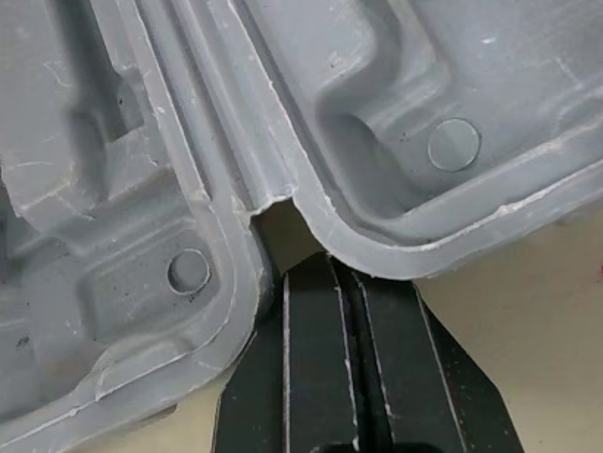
If I'm looking through this camera, how far away is the point at (94,340) (centimetres)? Roughly is fine. -> roughly 10 cm
Is the point at (136,87) at less than 5 cm from the camera? -> nope
I'd like to know the distance between the point at (527,296) and the point at (94,340). Use centimetres. Roughly is fine. -> roughly 8 cm
Where along the depth axis is the point at (527,296), counting from the camera (centimetres)? Roughly is fine. -> roughly 10 cm
